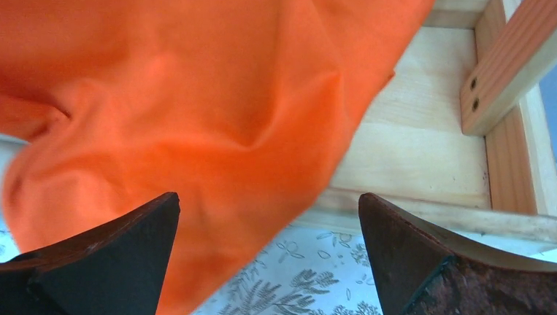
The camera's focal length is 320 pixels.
1. Can you measure pixel x=435, y=196 to pixel x=456, y=1?
(a) 7.2 inches
(b) 12.5 inches
(a) 7.2 inches
2. Which of these two is further from the camera: pixel x=539, y=111, pixel x=504, y=12?
(a) pixel x=504, y=12
(b) pixel x=539, y=111
(a) pixel x=504, y=12
3. which is nearer, pixel x=435, y=196 or pixel x=456, y=1
(a) pixel x=456, y=1
(b) pixel x=435, y=196
(b) pixel x=435, y=196
4. Estimate the camera's range to pixel x=223, y=235.
(a) 8.2 inches
(b) 4.0 inches
(a) 8.2 inches
5. What's the distance to pixel x=442, y=32 from the camera position?
(a) 23.9 inches
(b) 3.2 inches
(c) 6.3 inches
(d) 12.2 inches
(d) 12.2 inches
6. Estimate, in the real 3D scene, the distance from pixel x=223, y=235 to pixel x=382, y=83.
(a) 7.1 inches
(b) 13.1 inches
(a) 7.1 inches
7. What distance is pixel x=382, y=83 from the camera at?
(a) 20.4 inches
(b) 5.5 inches
(c) 10.6 inches
(c) 10.6 inches
